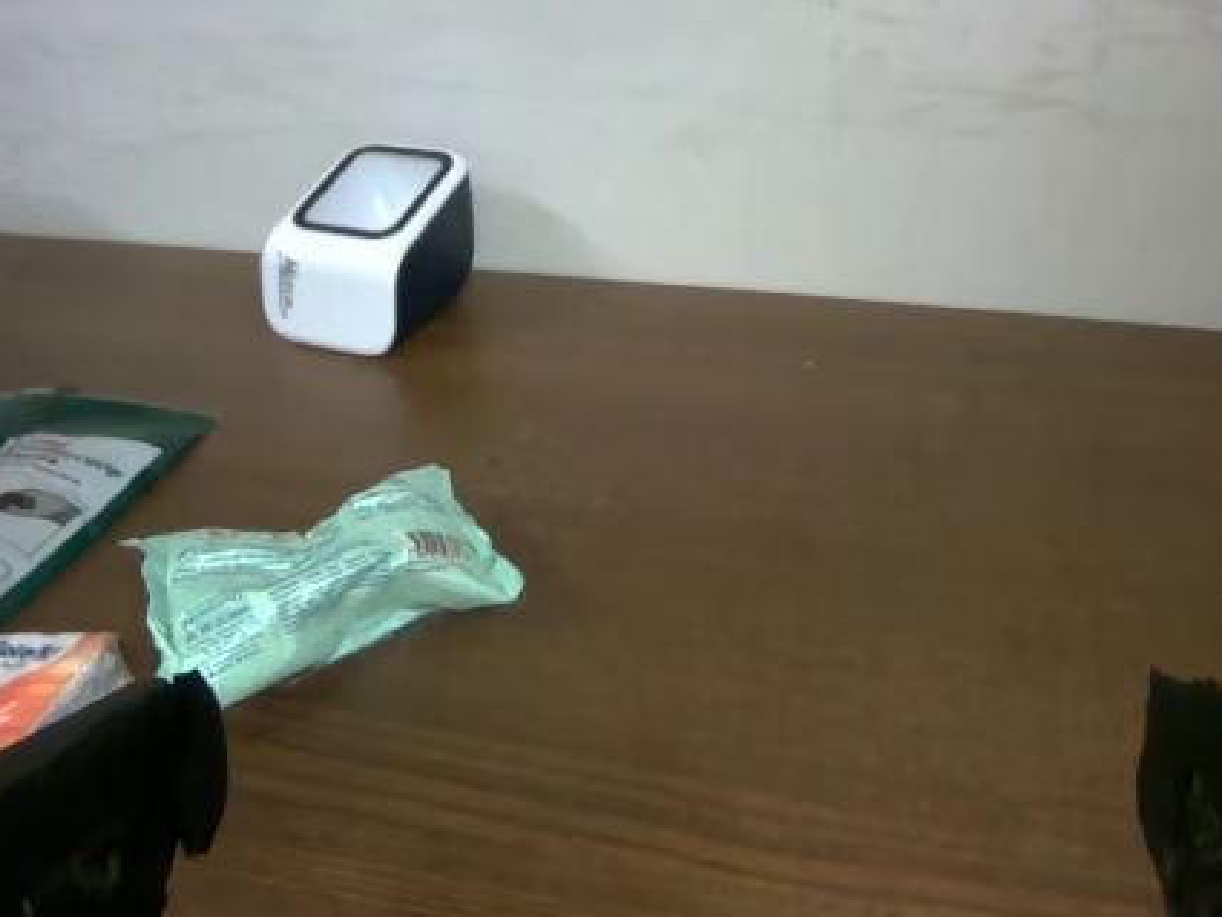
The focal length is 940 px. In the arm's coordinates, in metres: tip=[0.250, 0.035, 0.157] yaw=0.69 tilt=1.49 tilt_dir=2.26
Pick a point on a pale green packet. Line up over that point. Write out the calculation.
Pale green packet: at (271, 602)
Going straight down, the gripper lands: below the image
Gap right in the image ≈ -0.126 m
Gap up in the image ≈ 0.162 m
Image right, in the arm's axes = (cos(yaw), sin(yaw)) = (cos(0.69), sin(0.69)) = (0.771, 0.637)
Image up, in the arm's axes = (-sin(yaw), cos(yaw)) = (-0.637, 0.771)
Move = gap right · image right + gap up · image up = -0.126 · (0.771, 0.637) + 0.162 · (-0.637, 0.771) = (-0.200, 0.045) m
Goal = tip + move = (0.250, 0.035) + (-0.200, 0.045) = (0.050, 0.080) m
Distance to move = √((-0.200)² + 0.045²) = 0.205 m
Already lined up (within 0.02 m)? 0.205 ≥ 0.02, so no
